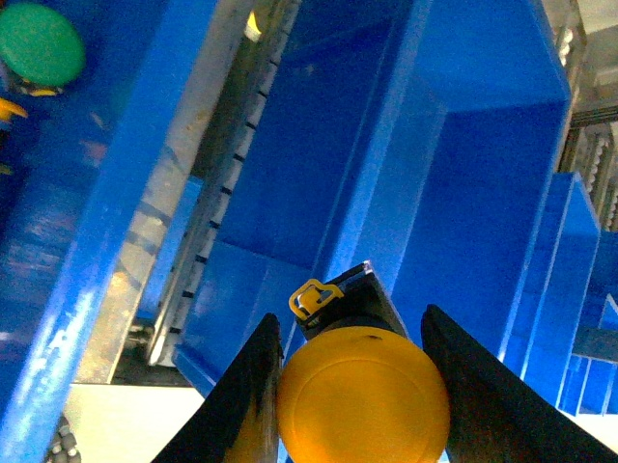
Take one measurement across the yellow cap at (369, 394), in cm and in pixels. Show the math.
Physical span ≈ 3.5 cm
Edges: (277, 394), (446, 394)
Span in pixels = 446 − 277 = 169 px
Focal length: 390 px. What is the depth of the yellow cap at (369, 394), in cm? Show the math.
Depth = focal length × physical span ÷ span in pixels = 390 × 3.5 ÷ 169 = 8.1 cm
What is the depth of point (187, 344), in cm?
37.7
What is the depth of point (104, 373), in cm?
31.6
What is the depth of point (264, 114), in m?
0.435
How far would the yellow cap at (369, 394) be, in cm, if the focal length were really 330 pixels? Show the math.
Depth = focal length × physical span ÷ span in pixels = 330 × 3.5 ÷ 169 = 6.8 cm
